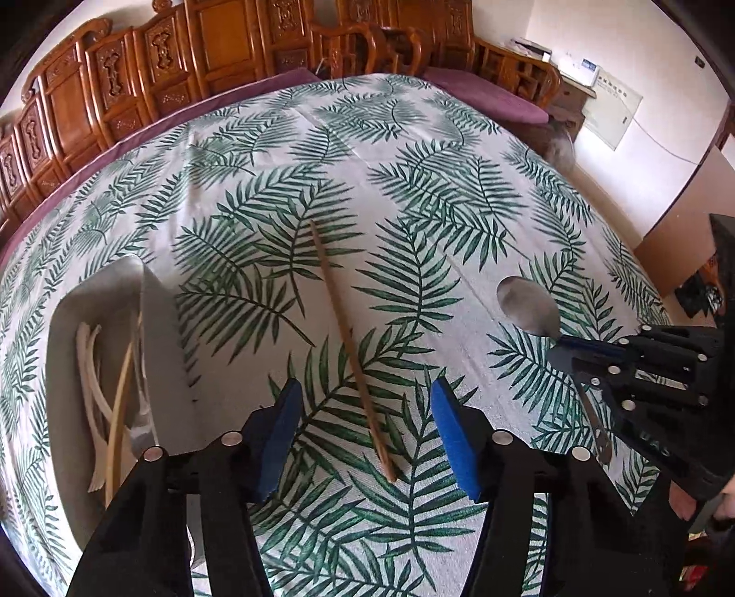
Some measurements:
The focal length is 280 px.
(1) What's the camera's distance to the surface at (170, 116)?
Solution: It's roughly 25.0 in from the lens.
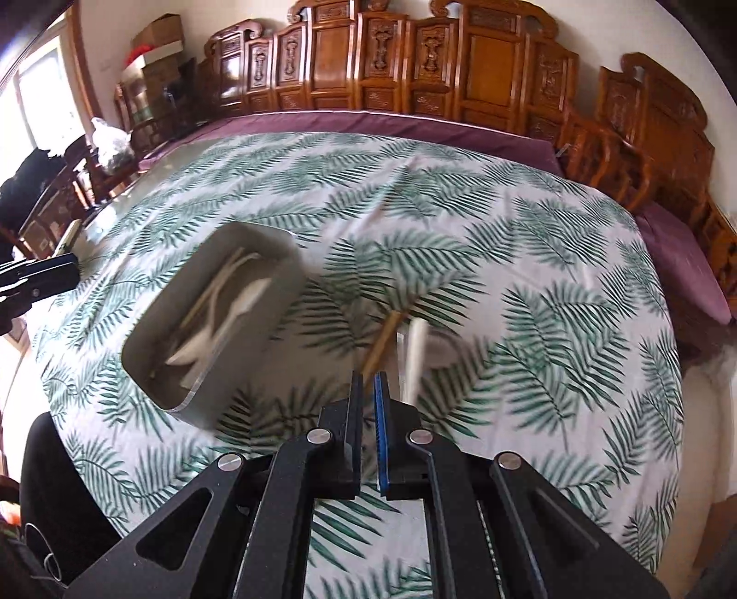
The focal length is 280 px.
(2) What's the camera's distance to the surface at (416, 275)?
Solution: It's roughly 11.8 in from the lens.
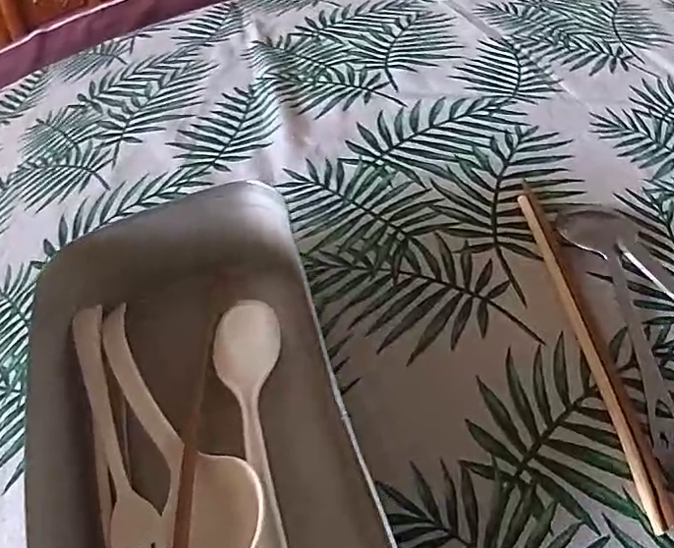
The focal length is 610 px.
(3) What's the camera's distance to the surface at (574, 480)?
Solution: It's roughly 8.3 in from the lens.
